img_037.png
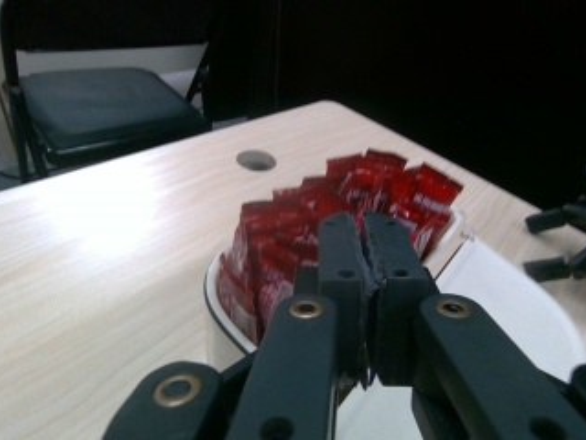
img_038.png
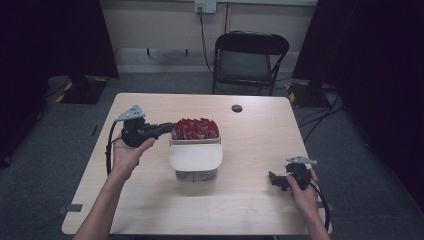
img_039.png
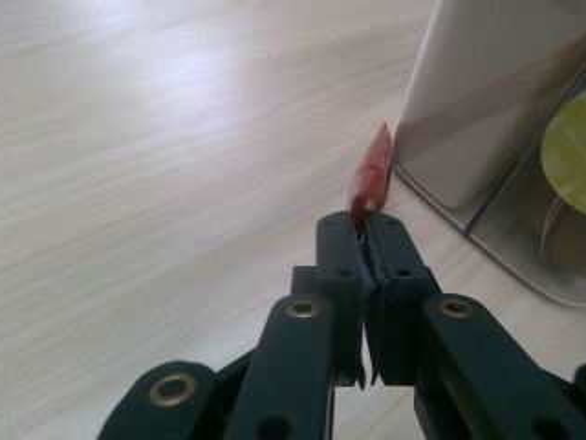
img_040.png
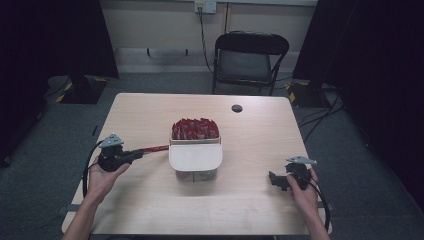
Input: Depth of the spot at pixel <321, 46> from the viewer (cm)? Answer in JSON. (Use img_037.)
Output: {"answer_cm": 142.6}
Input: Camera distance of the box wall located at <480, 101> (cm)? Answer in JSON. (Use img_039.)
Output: {"answer_cm": 16.2}
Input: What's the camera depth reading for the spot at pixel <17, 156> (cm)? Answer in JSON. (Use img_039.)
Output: {"answer_cm": 21.1}
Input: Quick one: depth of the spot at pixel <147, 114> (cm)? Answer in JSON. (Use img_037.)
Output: {"answer_cm": 102.4}
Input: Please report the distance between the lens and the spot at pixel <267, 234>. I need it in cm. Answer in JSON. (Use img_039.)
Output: {"answer_cm": 19.8}
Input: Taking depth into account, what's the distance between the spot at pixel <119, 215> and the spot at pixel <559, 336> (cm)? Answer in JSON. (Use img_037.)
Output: {"answer_cm": 36.3}
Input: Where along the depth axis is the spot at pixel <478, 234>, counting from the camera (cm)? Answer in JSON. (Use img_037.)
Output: {"answer_cm": 45.7}
